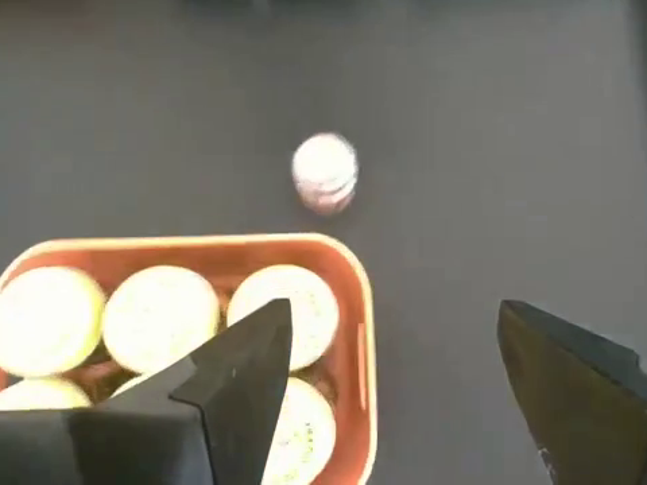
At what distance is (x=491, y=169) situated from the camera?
323mm

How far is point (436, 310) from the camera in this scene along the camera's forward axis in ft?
1.004

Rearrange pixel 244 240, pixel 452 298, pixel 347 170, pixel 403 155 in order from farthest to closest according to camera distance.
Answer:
pixel 403 155 > pixel 452 298 > pixel 347 170 > pixel 244 240

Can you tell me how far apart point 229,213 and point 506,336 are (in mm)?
261

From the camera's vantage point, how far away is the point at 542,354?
0.080m

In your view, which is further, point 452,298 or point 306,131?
point 306,131

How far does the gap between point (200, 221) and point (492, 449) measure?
0.261 m

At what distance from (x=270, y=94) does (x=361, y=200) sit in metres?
0.111

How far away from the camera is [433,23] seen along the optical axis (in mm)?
349

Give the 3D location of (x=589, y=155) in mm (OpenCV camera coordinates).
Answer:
(205, -67, 320)

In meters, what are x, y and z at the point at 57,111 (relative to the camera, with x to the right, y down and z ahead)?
(-0.207, -0.102, 0.353)

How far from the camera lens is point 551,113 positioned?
12.92 inches

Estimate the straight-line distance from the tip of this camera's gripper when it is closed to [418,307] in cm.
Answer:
20.7

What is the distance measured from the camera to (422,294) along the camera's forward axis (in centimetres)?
30.9

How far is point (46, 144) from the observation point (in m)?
0.348

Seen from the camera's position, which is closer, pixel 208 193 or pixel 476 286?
pixel 476 286

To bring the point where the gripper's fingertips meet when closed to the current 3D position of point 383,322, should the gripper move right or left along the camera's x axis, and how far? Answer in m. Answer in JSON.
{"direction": "right", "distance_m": 0.025}

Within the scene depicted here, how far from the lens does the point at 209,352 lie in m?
0.077

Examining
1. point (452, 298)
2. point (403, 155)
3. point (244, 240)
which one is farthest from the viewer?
point (403, 155)

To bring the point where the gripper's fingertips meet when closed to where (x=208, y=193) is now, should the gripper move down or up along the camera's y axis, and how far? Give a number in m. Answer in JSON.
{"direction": "up", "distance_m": 0.056}

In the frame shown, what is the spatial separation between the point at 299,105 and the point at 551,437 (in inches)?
12.06

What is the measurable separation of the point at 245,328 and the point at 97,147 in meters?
0.314

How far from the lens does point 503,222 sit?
31.5cm

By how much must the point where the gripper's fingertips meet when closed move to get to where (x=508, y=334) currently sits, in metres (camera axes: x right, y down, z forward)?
(0.023, 0.002, -0.013)

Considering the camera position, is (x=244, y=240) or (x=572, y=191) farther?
(x=572, y=191)

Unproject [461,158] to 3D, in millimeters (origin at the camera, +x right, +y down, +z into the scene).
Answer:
(106, -64, 326)

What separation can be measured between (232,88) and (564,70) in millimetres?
264
